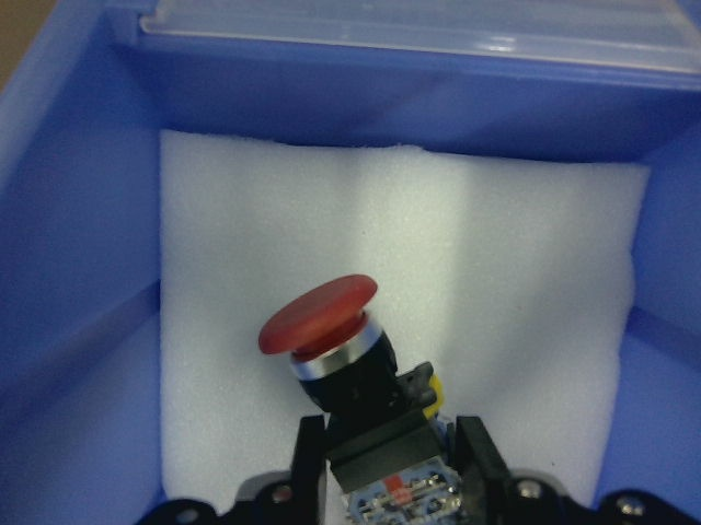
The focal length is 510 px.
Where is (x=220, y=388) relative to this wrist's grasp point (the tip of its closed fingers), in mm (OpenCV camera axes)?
(-61, -10, 31)

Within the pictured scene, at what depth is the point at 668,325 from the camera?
0.170 m

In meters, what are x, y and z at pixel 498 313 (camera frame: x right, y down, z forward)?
(0.054, 0.019, 0.190)

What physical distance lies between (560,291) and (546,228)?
25 mm

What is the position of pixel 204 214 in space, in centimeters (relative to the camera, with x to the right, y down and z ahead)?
(-5.2, -1.7, 17.8)

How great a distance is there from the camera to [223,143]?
6.82 inches

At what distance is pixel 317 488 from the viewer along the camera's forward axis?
119 millimetres

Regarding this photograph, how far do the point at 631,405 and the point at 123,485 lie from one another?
0.179 metres

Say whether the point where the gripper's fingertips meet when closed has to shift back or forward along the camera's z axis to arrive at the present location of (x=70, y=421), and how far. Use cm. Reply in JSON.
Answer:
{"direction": "back", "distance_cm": 2.9}

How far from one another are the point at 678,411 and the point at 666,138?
0.295ft

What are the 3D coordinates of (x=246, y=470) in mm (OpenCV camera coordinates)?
(-41, 81, 199)

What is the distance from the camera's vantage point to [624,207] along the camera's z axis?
7.21 inches

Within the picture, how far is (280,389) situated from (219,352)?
27 mm

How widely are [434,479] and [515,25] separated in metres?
0.130

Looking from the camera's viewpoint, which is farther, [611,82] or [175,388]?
[175,388]

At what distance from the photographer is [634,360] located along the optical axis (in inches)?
7.35

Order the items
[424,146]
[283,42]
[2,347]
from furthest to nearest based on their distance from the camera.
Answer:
[424,146] > [283,42] > [2,347]

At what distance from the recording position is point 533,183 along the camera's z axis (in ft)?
0.592

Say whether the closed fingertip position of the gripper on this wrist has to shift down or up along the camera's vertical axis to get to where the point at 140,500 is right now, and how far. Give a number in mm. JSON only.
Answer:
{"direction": "down", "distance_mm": 25}

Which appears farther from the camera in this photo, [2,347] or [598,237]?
[598,237]

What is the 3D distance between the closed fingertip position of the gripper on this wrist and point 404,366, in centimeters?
3.8

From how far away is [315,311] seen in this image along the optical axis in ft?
0.485

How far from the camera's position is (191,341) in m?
0.187

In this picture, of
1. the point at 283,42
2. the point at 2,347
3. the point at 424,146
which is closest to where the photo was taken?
the point at 2,347

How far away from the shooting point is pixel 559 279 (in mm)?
188

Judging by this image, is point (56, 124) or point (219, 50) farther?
point (219, 50)

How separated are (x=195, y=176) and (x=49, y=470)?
98 mm
